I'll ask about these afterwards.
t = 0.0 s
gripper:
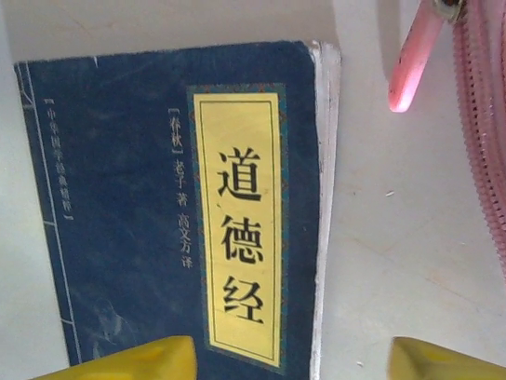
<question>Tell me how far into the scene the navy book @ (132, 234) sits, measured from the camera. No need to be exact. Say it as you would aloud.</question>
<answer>fourteen centimetres</answer>
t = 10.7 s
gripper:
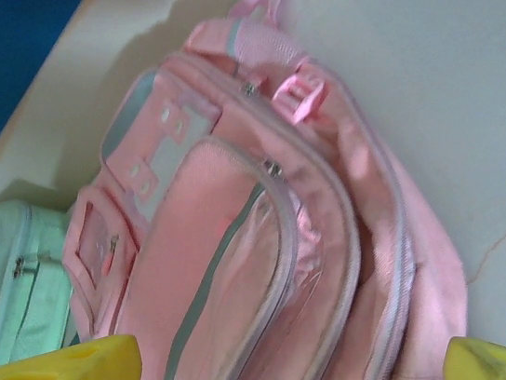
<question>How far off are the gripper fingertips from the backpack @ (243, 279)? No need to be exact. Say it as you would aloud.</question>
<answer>eleven centimetres</answer>
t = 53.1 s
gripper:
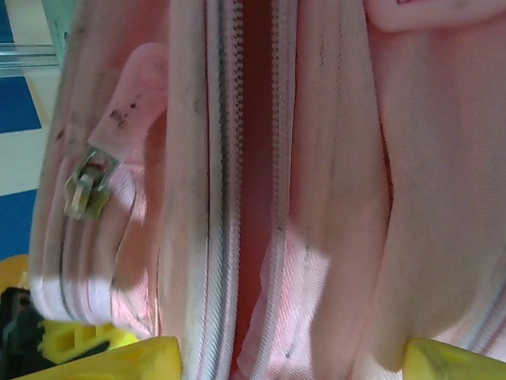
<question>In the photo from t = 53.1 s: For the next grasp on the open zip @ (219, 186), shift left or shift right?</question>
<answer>left</answer>
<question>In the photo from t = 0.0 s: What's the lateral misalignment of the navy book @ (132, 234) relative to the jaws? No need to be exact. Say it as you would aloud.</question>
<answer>left by six centimetres</answer>
